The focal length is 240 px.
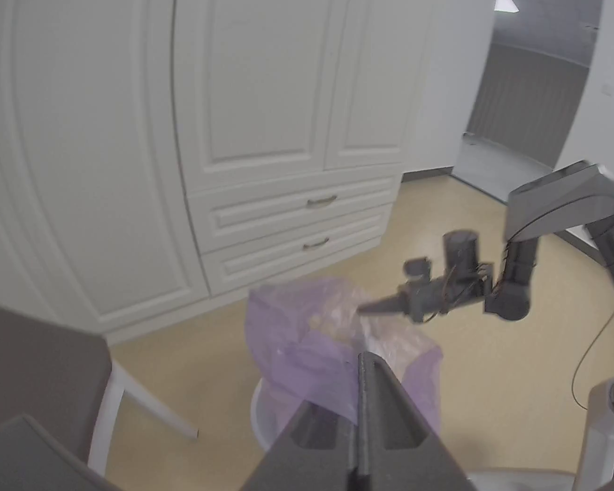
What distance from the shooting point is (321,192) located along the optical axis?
2.516ft

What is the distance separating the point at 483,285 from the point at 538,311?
38.96 inches

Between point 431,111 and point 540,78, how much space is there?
511.9 centimetres

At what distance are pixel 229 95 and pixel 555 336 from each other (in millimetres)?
1456

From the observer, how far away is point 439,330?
30.82 inches

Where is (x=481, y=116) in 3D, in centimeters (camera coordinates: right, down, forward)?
(430.2, -329.4, 461.1)

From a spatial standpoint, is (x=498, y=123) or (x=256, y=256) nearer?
(x=256, y=256)

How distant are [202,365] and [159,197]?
19.05 inches

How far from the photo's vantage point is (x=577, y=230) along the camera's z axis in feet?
3.927

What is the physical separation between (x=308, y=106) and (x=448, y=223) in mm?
1269

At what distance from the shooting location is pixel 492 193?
1.950 m

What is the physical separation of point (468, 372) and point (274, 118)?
0.958 meters

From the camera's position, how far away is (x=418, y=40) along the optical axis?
0.577 m

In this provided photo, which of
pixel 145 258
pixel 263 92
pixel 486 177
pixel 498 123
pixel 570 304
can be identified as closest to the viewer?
pixel 263 92

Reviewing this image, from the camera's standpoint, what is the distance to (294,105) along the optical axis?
0.559 m

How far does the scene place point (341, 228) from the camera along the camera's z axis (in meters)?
0.930

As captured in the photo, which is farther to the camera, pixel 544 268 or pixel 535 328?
pixel 544 268

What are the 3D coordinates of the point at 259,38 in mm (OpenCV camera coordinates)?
(-122, -437, 423)

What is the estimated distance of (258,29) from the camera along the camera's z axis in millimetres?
408

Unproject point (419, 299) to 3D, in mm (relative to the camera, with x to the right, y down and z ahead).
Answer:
(162, 81, 326)

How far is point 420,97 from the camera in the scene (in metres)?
0.733

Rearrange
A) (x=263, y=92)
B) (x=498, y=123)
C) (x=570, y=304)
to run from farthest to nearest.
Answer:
(x=498, y=123), (x=570, y=304), (x=263, y=92)

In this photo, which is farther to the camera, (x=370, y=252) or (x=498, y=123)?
(x=498, y=123)
